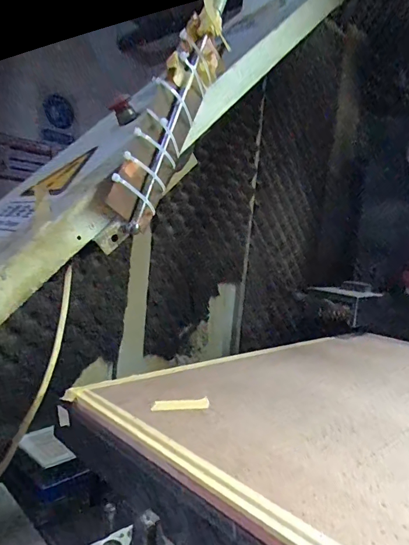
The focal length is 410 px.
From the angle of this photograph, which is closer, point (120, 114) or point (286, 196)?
point (120, 114)

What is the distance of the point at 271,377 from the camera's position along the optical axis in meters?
0.496

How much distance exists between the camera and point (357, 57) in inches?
40.18

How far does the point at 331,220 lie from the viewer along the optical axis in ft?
3.860

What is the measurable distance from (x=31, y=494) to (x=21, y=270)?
340mm

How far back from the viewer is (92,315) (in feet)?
2.294

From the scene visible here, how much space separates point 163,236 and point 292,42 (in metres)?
0.378

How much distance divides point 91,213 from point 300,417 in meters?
0.290

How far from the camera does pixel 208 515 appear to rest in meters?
0.262

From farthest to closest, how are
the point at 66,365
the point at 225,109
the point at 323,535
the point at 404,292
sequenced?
the point at 404,292 → the point at 66,365 → the point at 225,109 → the point at 323,535

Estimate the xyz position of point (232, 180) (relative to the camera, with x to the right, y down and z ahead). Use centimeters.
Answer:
(5.8, -19.4, 86.9)

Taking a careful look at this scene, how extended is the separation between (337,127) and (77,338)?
0.848 meters

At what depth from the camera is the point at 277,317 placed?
1064mm

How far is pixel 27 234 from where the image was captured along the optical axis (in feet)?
1.345

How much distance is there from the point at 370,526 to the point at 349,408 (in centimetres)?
17.9

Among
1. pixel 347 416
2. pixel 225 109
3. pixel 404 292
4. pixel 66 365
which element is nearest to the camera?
pixel 347 416

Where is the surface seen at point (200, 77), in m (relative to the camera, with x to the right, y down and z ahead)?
(-0.005, -0.229, 0.484)

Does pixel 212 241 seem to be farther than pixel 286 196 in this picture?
No

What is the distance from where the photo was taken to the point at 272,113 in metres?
0.935

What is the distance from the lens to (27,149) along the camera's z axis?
58.1 centimetres

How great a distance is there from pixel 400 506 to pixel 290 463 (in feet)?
0.239

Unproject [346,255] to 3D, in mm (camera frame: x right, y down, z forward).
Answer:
(425, -49, 1226)

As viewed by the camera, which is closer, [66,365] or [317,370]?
[317,370]
